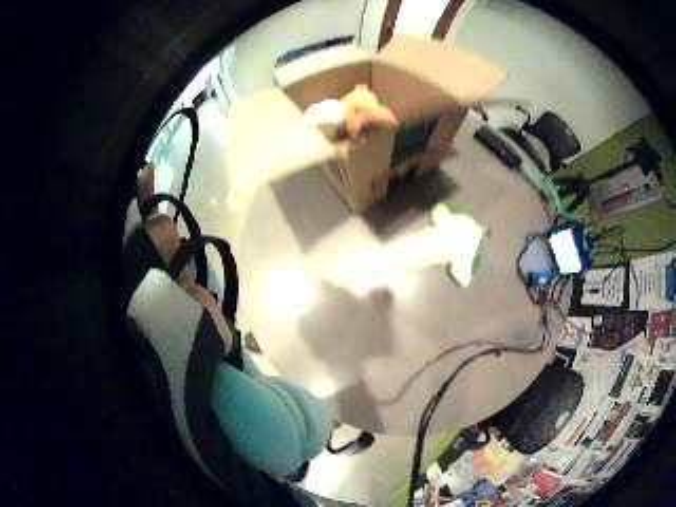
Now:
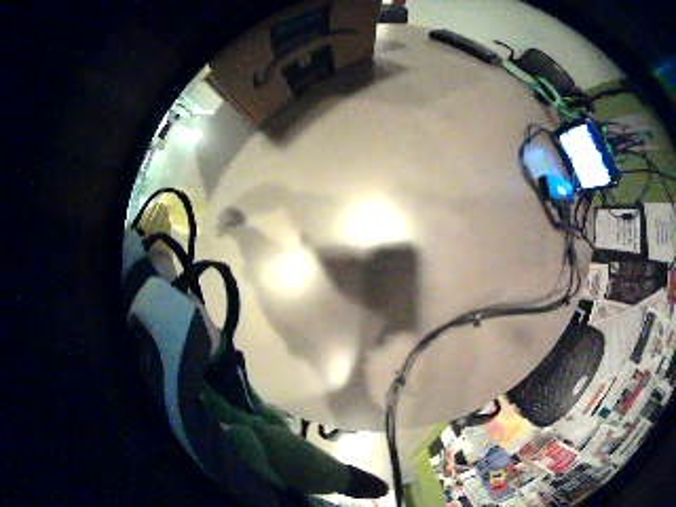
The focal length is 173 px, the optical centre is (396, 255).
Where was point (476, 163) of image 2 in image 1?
[490, 267]
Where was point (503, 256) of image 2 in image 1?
[497, 321]
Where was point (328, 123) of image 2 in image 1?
[410, 233]
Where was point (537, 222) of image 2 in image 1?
[522, 300]
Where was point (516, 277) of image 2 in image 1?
[504, 333]
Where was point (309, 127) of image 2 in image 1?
[398, 233]
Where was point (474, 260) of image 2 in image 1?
[480, 324]
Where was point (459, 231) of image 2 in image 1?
[475, 308]
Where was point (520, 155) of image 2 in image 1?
[519, 255]
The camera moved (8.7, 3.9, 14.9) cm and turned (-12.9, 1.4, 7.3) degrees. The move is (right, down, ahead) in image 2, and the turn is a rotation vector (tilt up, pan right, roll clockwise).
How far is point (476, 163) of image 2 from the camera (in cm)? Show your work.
In image 1: (490, 267)
Lens distortion: too large to triangulate
Depth ≈ 17.5 cm
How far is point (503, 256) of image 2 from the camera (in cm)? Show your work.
In image 1: (497, 321)
Lens distortion: too large to triangulate
Depth ≈ 18.1 cm
